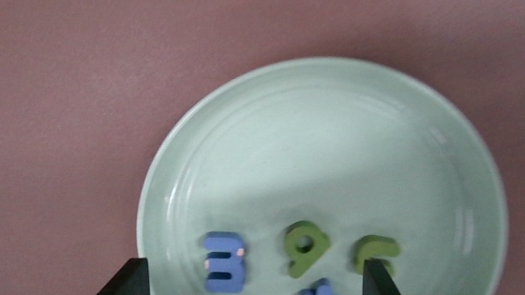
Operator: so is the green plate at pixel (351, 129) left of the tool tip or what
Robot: No.
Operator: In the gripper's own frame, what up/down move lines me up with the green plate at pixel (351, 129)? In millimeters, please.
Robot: 66 mm up.
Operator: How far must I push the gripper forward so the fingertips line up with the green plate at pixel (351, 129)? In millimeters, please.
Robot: About 49 mm.
